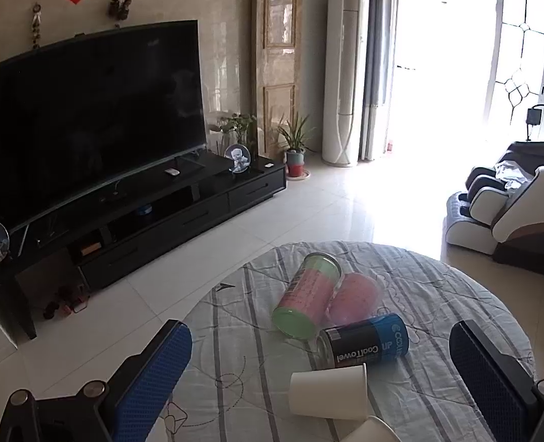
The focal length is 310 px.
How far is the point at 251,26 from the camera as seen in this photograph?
2019mm

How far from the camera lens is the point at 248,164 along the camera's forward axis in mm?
2158

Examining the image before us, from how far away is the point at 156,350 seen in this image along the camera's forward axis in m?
0.090

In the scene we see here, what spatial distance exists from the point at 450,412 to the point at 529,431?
36.3 cm

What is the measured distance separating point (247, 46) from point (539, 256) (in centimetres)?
251.2

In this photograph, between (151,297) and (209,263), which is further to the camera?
(209,263)

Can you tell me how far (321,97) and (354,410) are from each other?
2985 millimetres

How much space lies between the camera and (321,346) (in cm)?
41.1

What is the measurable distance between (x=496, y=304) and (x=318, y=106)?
2778 mm

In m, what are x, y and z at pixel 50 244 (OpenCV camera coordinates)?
(-1.115, 0.101, 1.268)

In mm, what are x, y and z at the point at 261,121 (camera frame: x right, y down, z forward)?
(-98, -795, 2425)

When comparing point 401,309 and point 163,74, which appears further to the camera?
point 163,74

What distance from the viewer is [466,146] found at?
8.794 feet

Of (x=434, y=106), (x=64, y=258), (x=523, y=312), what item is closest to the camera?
(x=523, y=312)

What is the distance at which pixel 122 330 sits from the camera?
1.331 metres

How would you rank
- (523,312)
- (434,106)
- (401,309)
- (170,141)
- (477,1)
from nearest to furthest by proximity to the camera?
(401,309), (523,312), (170,141), (477,1), (434,106)

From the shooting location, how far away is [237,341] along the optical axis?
43.8 centimetres

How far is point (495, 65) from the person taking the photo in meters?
1.955

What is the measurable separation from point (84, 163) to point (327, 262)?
1557 millimetres

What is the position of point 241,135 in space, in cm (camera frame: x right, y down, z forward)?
(-24.7, -65.7, 234.4)

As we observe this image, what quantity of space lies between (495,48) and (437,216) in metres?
1.651

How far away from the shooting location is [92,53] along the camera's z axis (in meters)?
1.260

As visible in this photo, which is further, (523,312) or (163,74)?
(163,74)
